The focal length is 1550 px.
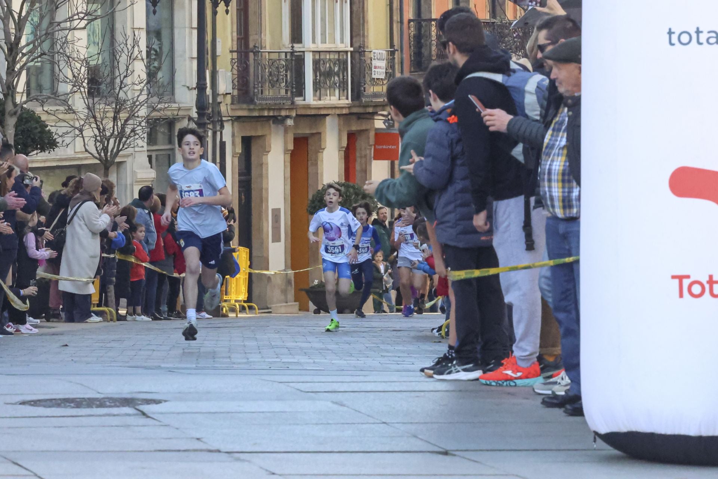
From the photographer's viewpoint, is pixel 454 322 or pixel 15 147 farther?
pixel 15 147

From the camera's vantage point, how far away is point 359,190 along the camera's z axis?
31547mm

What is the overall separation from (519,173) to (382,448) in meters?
2.67

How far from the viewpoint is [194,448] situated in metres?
6.65

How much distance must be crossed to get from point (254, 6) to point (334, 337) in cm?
2245

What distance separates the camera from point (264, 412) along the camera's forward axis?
7.77m

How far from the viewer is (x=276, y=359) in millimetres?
11938

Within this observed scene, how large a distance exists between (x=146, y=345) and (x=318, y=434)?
693 centimetres

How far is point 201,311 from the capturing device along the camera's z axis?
22.2m

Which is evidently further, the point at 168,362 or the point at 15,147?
the point at 15,147

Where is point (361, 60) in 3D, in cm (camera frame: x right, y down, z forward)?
(5, -471, 4100)

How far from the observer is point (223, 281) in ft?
83.4

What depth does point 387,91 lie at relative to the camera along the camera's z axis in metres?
10.3

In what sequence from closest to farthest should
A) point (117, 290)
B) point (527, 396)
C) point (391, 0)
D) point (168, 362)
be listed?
1. point (527, 396)
2. point (168, 362)
3. point (117, 290)
4. point (391, 0)

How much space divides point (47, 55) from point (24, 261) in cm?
925

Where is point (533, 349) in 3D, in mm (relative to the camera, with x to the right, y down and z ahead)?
(995, 627, 8883)

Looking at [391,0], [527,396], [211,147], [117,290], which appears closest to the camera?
[527,396]

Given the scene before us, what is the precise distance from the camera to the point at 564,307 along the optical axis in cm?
793

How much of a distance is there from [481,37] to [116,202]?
1043cm

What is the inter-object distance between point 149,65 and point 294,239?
8114mm

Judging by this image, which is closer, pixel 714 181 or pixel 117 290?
pixel 714 181

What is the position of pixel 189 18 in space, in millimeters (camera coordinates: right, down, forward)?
(-3751, -4866, 34312)

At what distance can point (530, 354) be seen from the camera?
8.90 m
